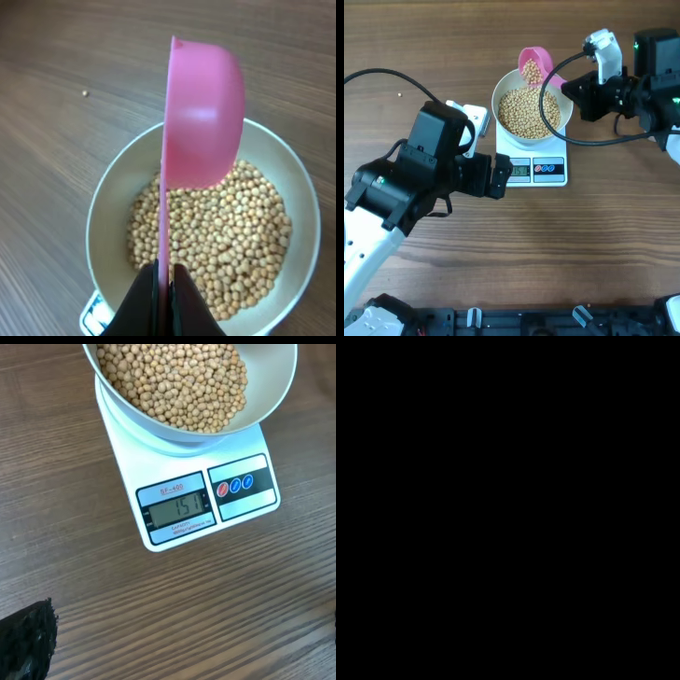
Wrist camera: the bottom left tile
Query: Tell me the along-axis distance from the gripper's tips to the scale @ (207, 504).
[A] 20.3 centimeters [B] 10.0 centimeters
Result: A
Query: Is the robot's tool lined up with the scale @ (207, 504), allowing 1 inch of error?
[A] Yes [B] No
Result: B
